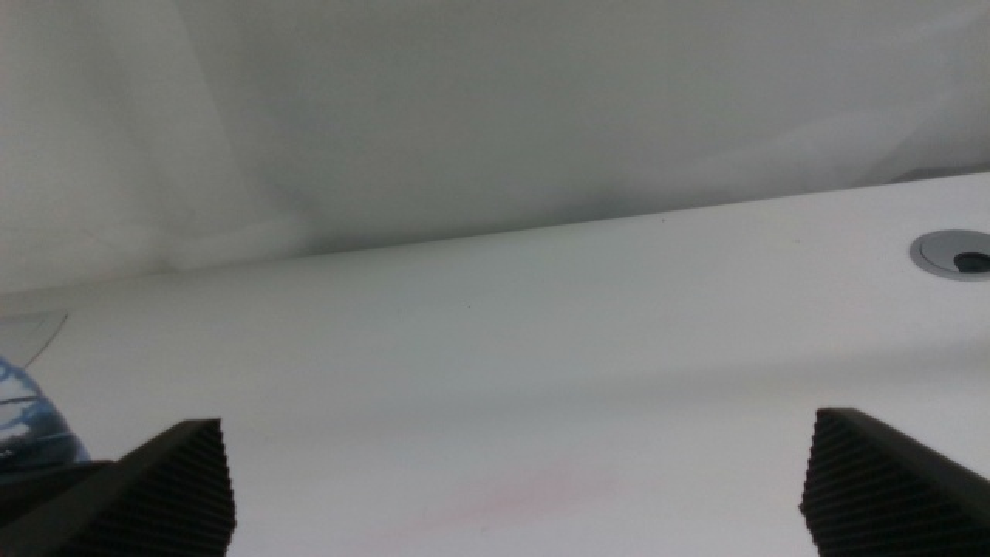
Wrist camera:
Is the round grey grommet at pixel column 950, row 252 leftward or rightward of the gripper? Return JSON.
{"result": "right"}
